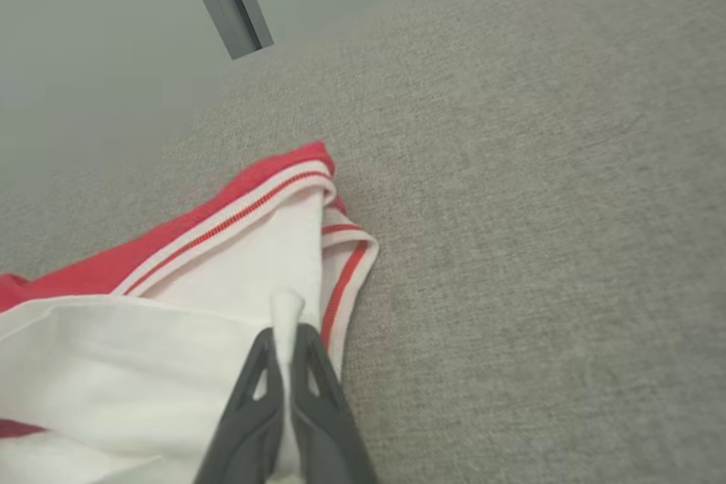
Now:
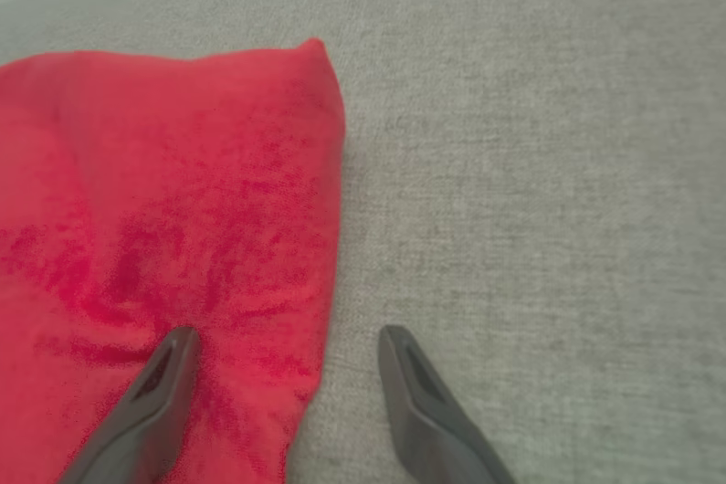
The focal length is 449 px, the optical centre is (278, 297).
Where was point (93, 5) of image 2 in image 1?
out of view
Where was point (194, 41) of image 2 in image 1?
[25, 234]
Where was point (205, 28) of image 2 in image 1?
[35, 221]
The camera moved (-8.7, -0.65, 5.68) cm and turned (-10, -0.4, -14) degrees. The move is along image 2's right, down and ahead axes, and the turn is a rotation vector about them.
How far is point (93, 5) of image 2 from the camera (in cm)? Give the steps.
Same point in image 1: out of view, so can't triangulate
Depth: about 25.6 cm
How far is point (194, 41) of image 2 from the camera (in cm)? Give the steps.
Same point in image 1: (25, 234)
Lens distortion: small
Corrected for the turn = (25, 234) rotated by (10, 0.4, 14) degrees = (49, 89)
Shift in x = 49 - 194 = -145 px
Pixels from centre = 49 - 278 = -229 px
Depth = (focal length * move right - pixels from centre * move ahead) / shift = (449 * (-8.7) - (-229) * 5.68) / (-145) = (-3906.3 - (-1300.72)) / (-145) = -2605.58 / (-145) = 18.0 cm
